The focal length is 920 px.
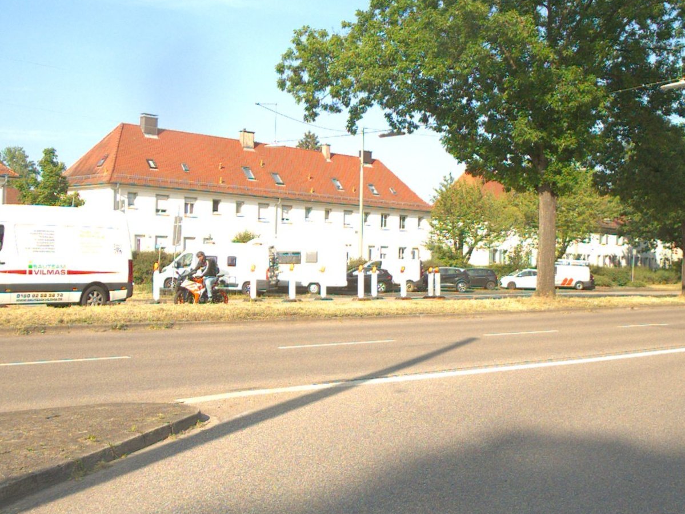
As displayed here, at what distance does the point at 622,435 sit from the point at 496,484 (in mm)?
2789

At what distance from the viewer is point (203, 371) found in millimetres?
12534

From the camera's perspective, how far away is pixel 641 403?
11.3m

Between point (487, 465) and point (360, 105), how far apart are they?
26861 mm

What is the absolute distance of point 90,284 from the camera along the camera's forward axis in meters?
23.2

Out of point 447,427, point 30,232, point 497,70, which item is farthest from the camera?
point 497,70

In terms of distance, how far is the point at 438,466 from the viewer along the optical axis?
733 cm

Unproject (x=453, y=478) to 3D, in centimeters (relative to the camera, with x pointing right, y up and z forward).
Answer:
(83, -158, 688)

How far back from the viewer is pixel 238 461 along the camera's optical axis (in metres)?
7.08

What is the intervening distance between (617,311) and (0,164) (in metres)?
42.8

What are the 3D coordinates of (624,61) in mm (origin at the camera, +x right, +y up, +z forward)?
(9565, 6307, 31359)

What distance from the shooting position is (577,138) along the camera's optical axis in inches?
1169

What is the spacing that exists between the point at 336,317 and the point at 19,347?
8.95 meters

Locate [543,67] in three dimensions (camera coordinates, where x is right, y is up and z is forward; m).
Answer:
(6.72, 6.03, 30.94)

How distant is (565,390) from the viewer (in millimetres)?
12023

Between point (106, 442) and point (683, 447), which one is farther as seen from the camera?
point (683, 447)

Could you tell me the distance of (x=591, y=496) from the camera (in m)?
6.53

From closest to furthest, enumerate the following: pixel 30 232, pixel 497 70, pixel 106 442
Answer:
pixel 106 442 → pixel 30 232 → pixel 497 70

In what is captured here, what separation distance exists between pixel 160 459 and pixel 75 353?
25.2 feet

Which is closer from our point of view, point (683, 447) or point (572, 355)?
point (683, 447)

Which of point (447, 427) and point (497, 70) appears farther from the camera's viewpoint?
point (497, 70)

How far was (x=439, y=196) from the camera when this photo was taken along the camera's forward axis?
69.1 metres

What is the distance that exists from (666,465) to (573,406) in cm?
303
